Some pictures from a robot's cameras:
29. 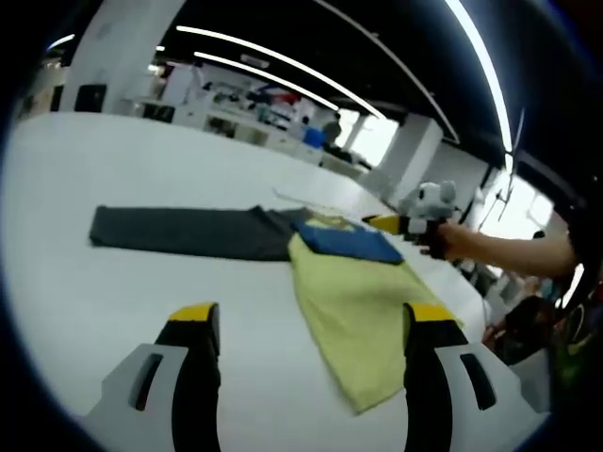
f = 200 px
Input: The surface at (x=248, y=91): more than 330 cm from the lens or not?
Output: Yep
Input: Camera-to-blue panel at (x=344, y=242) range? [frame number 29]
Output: Depth: 42.3 cm.
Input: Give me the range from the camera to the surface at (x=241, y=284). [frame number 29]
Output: About 22.0 cm from the camera.
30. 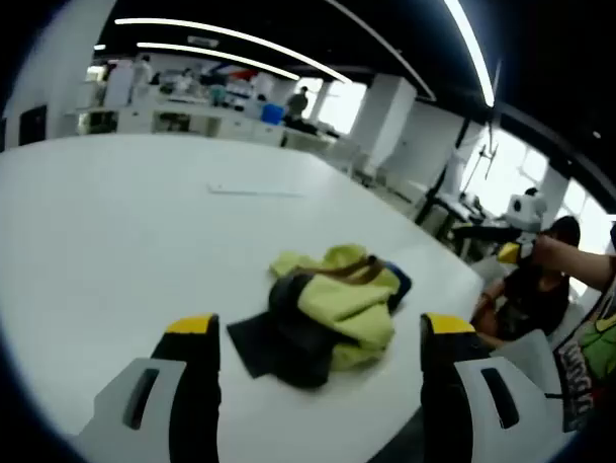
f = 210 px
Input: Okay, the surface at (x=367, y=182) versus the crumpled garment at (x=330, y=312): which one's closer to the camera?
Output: That would be the crumpled garment at (x=330, y=312).
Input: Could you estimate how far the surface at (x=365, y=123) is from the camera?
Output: I'd say 402.9 cm.
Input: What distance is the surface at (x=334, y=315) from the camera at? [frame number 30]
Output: Maybe 21.8 cm.
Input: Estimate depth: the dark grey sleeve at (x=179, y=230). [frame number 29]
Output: Its depth is about 23.8 cm.
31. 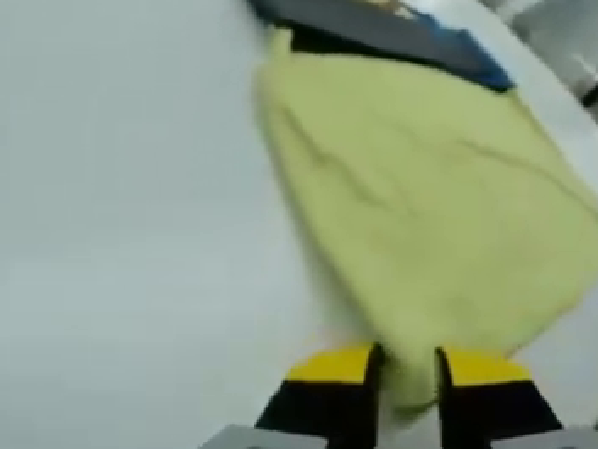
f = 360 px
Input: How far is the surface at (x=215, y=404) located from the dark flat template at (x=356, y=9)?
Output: Straight line: 35.3 cm.
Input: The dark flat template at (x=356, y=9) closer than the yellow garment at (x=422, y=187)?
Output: Nope
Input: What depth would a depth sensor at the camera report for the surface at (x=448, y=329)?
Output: I'd estimate 14.9 cm.
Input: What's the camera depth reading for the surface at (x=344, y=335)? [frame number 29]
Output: Maybe 21.0 cm.
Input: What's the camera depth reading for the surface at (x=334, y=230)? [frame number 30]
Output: About 53.0 cm.
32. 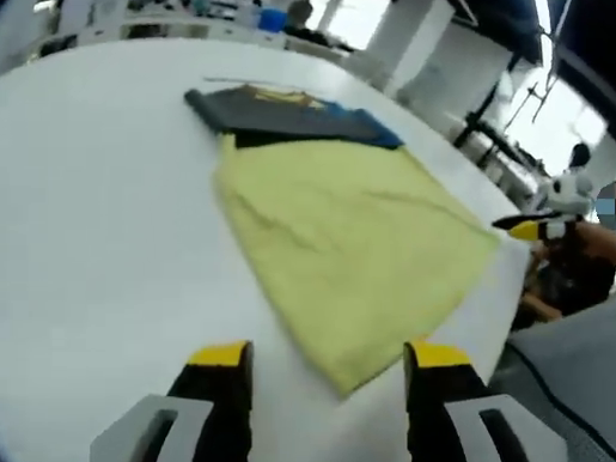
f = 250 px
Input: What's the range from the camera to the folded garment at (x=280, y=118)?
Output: 31.3 cm.
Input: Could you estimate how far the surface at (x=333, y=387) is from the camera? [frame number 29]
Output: Looks like 14.5 cm.
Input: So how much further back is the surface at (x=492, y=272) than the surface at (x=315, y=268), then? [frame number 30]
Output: Approximately 87.1 cm.
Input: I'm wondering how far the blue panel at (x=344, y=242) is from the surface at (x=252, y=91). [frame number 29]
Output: Somewhere around 643.0 cm.
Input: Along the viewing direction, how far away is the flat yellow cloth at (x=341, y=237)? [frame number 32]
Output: Its depth is about 20.0 cm.
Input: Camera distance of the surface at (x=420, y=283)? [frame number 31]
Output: 15.9 cm, roughly.
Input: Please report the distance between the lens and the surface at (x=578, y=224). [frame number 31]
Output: About 25.4 cm.
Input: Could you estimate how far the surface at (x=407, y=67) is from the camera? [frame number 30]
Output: It's about 268.2 cm away.
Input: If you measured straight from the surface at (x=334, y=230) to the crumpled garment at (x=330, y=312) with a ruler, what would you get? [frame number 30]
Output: About 32.5 cm.
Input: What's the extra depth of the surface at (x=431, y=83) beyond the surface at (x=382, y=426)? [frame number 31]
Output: Close to 16.4 cm.
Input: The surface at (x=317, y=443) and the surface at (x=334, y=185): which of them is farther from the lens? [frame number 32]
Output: The surface at (x=334, y=185).
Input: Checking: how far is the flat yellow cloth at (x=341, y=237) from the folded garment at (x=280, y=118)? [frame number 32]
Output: About 20.3 cm.
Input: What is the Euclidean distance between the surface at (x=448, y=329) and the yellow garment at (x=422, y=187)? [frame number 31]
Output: Best guess: 8.6 cm.
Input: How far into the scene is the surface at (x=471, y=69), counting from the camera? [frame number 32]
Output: Close to 315.1 cm.
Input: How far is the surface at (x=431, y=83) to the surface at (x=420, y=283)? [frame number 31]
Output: About 20.4 cm, straight-line.
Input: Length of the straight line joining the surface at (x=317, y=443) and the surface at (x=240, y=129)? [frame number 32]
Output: I get 26.8 cm.
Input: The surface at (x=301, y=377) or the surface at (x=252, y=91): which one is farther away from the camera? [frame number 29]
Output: The surface at (x=252, y=91) sits farther back.
